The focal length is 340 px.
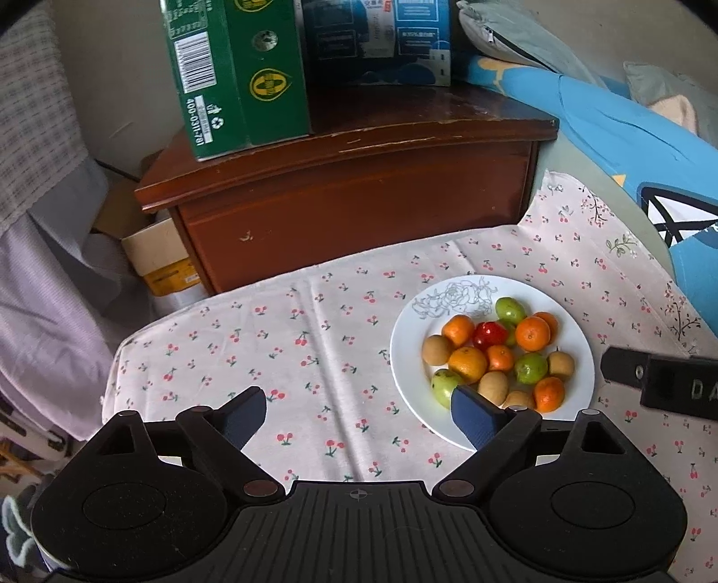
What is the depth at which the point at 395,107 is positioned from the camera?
34.2 cm

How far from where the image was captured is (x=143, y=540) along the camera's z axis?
38 mm

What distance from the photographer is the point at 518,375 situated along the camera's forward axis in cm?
26.8

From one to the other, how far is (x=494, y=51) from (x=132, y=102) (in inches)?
27.22

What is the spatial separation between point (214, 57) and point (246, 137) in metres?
0.09

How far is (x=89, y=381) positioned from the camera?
0.43 metres

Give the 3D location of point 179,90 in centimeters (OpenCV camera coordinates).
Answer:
(-15.9, -19.3, 21.6)

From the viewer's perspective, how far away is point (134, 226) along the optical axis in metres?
0.48

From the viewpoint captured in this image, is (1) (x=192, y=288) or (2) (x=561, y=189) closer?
(2) (x=561, y=189)

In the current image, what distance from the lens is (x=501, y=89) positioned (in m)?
0.40

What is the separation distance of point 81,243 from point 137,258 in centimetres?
10.1

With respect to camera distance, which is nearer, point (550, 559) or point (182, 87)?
point (550, 559)

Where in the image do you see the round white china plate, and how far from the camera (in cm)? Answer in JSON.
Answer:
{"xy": [579, 341], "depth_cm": 29.1}

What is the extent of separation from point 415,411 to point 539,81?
0.44m

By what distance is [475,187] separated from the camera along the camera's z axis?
38.8 centimetres

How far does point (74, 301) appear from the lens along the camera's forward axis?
360mm

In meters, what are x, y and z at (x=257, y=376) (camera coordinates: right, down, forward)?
(-0.100, 0.065, 0.315)

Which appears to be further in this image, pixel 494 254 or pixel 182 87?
pixel 494 254
